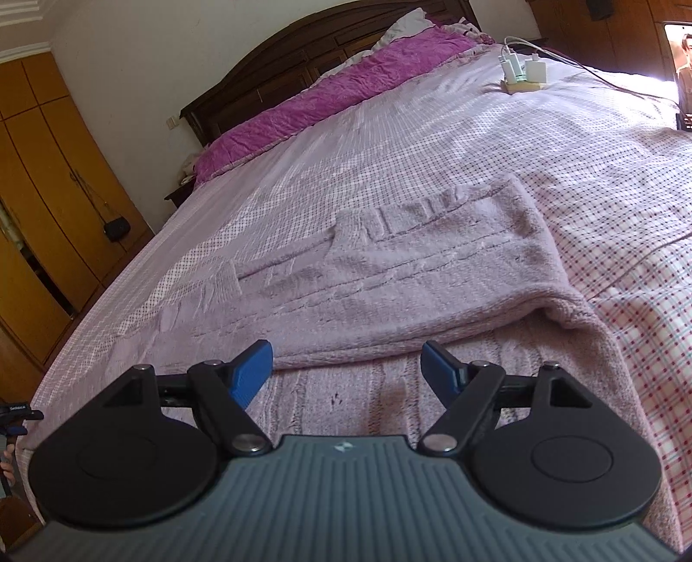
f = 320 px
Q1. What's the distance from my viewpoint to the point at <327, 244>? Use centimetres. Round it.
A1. 38 centimetres

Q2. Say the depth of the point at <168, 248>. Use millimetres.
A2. 822 millimetres

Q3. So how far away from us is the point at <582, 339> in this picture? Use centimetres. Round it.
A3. 15 centimetres

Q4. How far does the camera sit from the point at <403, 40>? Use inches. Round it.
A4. 60 inches

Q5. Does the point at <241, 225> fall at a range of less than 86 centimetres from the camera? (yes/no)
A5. Yes

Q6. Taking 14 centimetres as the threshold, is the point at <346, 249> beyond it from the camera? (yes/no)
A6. Yes

